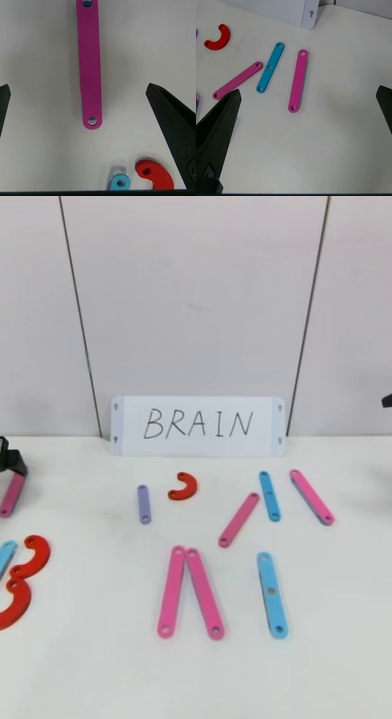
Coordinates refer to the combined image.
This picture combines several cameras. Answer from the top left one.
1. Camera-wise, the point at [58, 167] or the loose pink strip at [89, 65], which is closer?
the loose pink strip at [89, 65]
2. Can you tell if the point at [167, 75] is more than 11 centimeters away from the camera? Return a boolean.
true
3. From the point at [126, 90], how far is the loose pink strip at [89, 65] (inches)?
2.0 inches
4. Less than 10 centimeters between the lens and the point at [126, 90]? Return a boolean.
false
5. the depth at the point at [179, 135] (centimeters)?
9.6 centimeters
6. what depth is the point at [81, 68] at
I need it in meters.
0.169 meters
